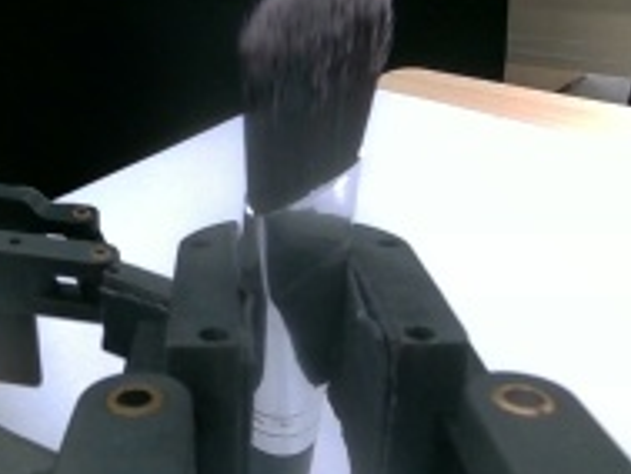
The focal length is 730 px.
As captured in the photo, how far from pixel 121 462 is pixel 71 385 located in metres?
0.302

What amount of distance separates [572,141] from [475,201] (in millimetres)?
90

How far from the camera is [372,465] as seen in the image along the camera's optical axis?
3.23 inches

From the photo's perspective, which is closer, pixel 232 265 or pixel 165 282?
pixel 232 265

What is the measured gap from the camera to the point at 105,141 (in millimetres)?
1007

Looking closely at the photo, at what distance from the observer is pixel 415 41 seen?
1293 millimetres

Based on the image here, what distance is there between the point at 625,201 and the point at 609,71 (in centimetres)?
135.1

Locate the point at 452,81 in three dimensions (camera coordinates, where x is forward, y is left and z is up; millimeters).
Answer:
(656, -118, 136)

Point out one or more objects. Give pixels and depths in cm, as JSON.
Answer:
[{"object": "makeup brush", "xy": [305, 55], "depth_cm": 7.7}]

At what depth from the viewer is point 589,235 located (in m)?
0.385

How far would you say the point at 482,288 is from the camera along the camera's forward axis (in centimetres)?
36.0

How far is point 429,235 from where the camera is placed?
40.7cm

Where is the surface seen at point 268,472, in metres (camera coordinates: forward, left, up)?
(0.105, 0.007, -0.034)

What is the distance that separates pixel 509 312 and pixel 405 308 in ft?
0.893

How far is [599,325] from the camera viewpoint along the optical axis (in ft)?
1.069

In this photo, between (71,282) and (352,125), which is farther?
(71,282)

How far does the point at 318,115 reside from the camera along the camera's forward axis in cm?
8.0

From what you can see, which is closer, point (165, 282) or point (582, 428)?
point (582, 428)
